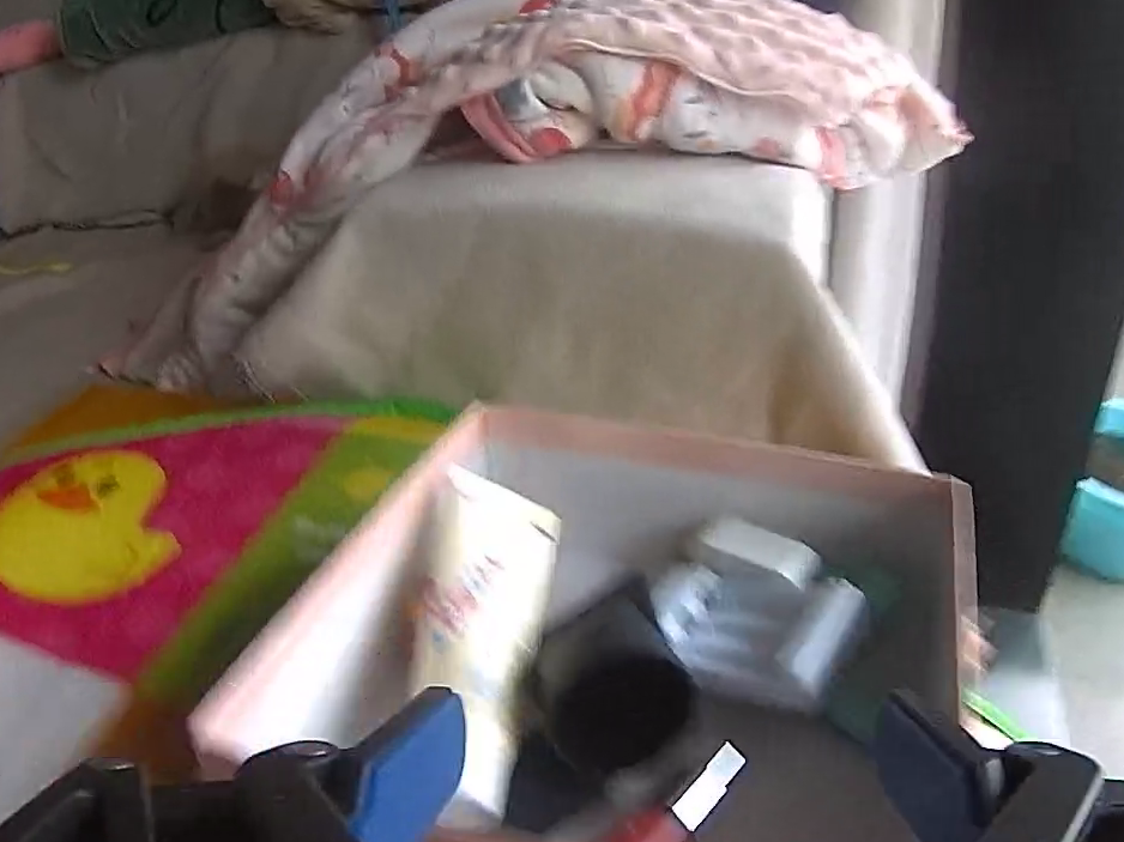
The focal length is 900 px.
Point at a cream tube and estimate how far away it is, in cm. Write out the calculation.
Pixel: (490, 540)
Edges: (415, 638), (528, 658)
Span in pixels = √((528 − 415)² + (658 − 638)²) = 115 px
Real span ≈ 3.8 cm
Distance = focal length × real span / span in pixels = 900 × 3.8 / 115 = 29.7 cm
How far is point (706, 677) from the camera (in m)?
0.303
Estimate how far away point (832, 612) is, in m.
0.298
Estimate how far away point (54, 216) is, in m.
1.143
